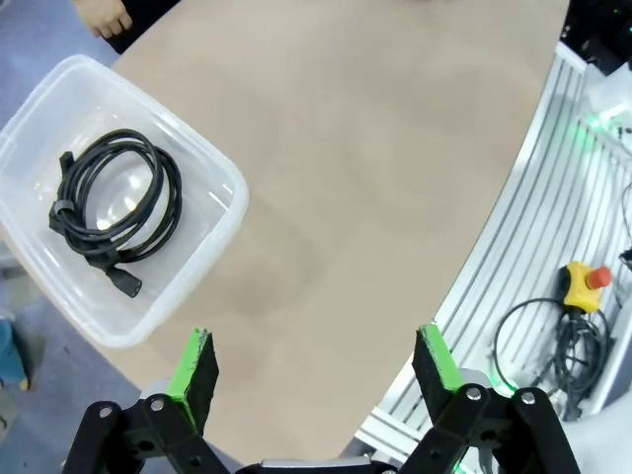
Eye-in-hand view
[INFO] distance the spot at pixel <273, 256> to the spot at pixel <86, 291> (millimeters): 227
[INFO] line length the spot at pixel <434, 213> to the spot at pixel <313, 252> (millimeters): 160
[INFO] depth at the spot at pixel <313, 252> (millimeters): 415
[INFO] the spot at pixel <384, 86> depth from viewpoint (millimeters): 462
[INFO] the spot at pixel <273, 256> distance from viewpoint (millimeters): 412
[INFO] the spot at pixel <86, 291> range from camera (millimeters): 354
